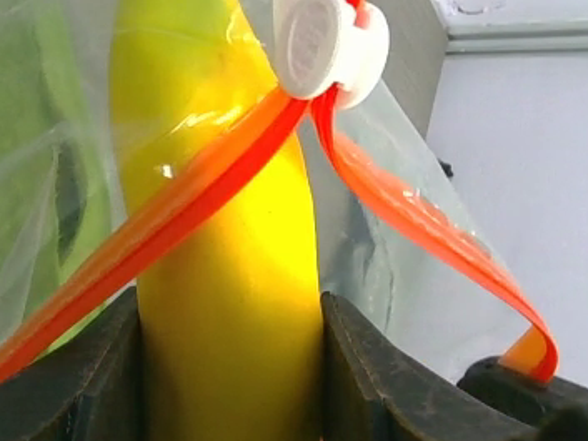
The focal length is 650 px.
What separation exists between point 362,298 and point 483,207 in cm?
25.8

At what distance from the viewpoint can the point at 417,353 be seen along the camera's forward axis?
0.772 metres

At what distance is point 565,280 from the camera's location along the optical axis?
2.387 ft

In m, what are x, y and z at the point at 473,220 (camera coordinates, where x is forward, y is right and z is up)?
(0.791, 0.211, 0.000)

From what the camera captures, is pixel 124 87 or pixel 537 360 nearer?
pixel 124 87

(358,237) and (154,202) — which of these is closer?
(154,202)

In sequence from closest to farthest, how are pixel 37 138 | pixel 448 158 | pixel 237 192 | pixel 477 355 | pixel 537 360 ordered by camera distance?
pixel 237 192 → pixel 537 360 → pixel 37 138 → pixel 477 355 → pixel 448 158

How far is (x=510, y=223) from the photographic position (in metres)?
0.772

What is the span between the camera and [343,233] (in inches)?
24.52

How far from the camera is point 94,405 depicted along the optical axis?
84 millimetres

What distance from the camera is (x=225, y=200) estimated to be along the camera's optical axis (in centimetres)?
10.4

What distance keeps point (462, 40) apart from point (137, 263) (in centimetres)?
81.5

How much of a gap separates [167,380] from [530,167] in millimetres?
735

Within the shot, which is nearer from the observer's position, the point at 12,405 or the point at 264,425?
the point at 12,405

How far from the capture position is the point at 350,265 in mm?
604

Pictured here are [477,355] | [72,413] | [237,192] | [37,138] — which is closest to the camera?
[72,413]

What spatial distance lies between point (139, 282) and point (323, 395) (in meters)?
0.040

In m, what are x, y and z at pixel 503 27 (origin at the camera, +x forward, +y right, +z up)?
(0.826, 0.256, 0.237)

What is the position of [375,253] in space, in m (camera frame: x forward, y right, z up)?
(0.624, 0.076, -0.032)

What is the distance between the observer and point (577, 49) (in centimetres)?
79.5

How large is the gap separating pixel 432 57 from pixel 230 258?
721 millimetres

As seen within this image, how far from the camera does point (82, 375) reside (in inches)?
3.62
